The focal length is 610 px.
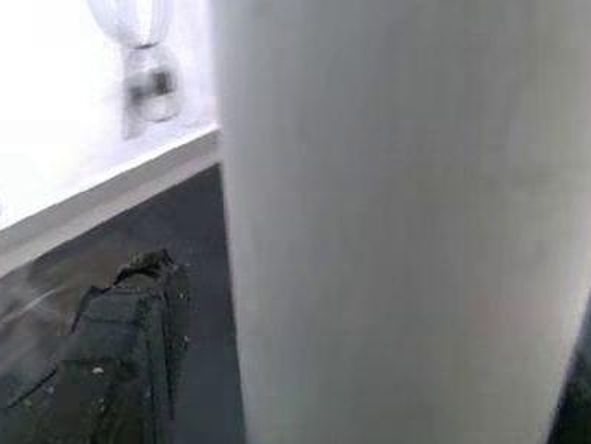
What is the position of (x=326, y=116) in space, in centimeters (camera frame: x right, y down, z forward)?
(0.2, -0.8, 4.7)

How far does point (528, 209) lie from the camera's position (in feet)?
0.160

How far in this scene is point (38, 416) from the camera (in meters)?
0.062

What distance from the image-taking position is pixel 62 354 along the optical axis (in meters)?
0.070

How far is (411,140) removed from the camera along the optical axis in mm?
46

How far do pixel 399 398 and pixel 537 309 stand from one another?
15 millimetres

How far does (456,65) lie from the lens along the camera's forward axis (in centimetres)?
4.3

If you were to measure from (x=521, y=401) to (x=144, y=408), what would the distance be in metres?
0.042

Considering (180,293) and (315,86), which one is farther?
(180,293)

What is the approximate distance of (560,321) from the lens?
0.057 meters

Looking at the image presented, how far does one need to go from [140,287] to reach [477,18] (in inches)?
2.38

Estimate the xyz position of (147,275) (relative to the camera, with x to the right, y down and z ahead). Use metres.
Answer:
(-0.022, 0.008, 0.090)

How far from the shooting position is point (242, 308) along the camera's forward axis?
63 millimetres

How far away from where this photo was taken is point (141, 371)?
0.236 ft

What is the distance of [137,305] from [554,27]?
0.059m

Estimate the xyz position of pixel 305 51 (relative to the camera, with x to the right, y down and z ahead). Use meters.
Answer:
(0.001, -0.013, 0.046)

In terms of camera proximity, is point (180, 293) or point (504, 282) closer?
point (504, 282)

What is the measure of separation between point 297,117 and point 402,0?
0.041ft

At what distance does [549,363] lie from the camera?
59 mm
